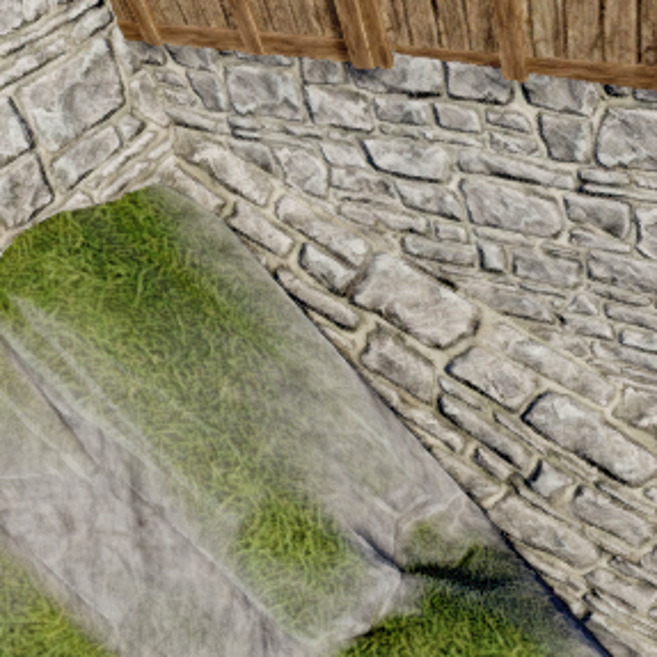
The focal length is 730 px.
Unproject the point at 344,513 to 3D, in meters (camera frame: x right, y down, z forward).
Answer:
(0.18, 1.34, 5.90)

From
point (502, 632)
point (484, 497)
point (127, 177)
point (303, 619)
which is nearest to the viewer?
point (303, 619)

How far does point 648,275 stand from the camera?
15.9ft

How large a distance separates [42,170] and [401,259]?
2817mm

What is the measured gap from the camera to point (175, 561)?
5.79 meters

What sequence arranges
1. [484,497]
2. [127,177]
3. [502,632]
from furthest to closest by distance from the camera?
[484,497] > [127,177] > [502,632]

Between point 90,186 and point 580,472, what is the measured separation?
4777 mm

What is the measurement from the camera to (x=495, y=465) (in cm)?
711

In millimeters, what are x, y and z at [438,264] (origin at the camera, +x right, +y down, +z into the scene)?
(929, -545, 6031)

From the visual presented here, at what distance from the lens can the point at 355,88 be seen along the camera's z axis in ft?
16.5

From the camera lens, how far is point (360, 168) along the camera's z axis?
222 inches

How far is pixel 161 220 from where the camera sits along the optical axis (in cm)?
643

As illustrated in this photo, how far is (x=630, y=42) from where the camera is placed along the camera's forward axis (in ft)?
11.8

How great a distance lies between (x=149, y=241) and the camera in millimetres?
6259

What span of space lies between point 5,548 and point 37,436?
1139 millimetres

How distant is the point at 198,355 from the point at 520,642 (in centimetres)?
326

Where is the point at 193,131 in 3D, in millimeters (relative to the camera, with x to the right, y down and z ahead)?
(-1140, -1737, 6469)

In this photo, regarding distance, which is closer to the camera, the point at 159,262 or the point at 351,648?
the point at 351,648

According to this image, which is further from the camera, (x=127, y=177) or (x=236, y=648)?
(x=127, y=177)

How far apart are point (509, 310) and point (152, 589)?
3.31 metres

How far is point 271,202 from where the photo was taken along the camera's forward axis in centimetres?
647

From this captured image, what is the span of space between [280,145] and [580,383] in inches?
125
